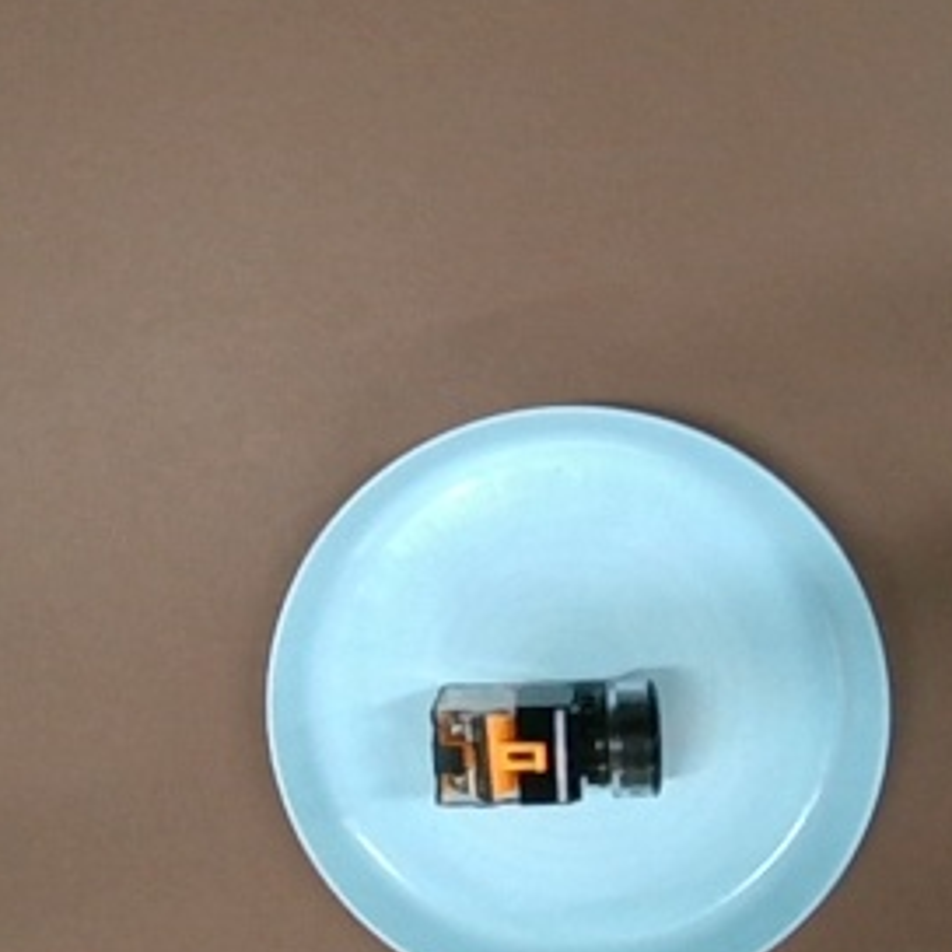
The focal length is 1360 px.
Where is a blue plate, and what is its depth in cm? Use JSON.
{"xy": [551, 544], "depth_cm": 41.0}
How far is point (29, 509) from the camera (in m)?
0.43
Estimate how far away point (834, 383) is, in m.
0.40
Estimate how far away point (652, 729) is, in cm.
39.5
